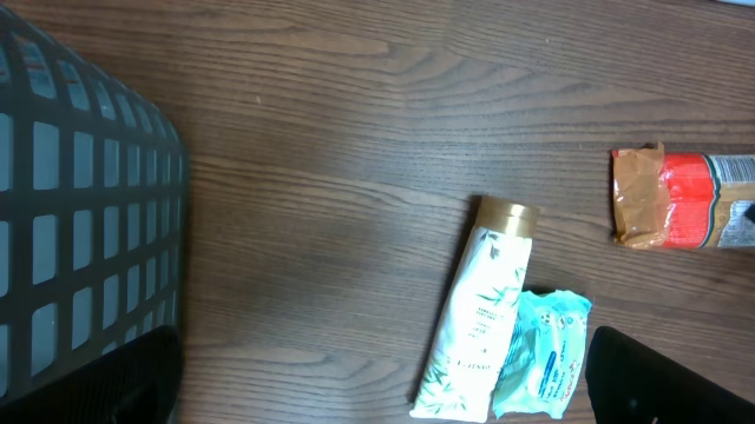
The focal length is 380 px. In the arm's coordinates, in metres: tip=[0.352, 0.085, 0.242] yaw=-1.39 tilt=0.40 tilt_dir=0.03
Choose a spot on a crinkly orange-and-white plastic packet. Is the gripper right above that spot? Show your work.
Crinkly orange-and-white plastic packet: at (682, 192)
Spot straight below the gripper: (360, 235)
Error right in the image ≈ 0.279 m
Error up in the image ≈ 0.041 m
Image right, in the arm's axes = (cos(yaw), sin(yaw)) = (cos(-1.39), sin(-1.39)) = (0.180, -0.984)
Image up, in the arm's axes = (-sin(yaw), cos(yaw)) = (0.984, 0.180)
Move = error right × image right + error up × image up = 0.279 × (0.180, -0.984) + 0.041 × (0.984, 0.180) = (0.091, -0.267) m
Target = tip + move = (0.352, 0.085) + (0.091, -0.267) = (0.443, -0.182) m
Length of the move = √(0.091² + (-0.267)²) = 0.282 m
Lined up (within 0.02 m)? 0.282 ≥ 0.02, so no
